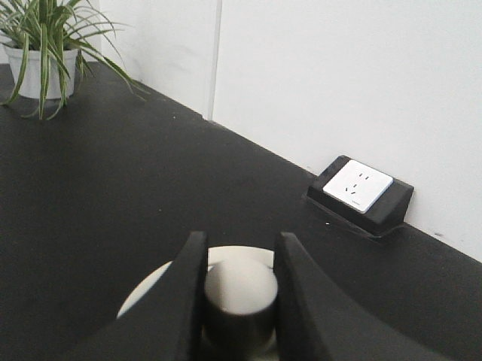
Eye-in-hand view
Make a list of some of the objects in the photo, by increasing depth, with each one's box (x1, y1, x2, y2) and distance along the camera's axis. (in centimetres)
white plate: [117, 246, 279, 361]; 14.5 cm
black power outlet box: [307, 156, 413, 236]; 61.0 cm
green potted plant: [0, 0, 144, 120]; 89.5 cm

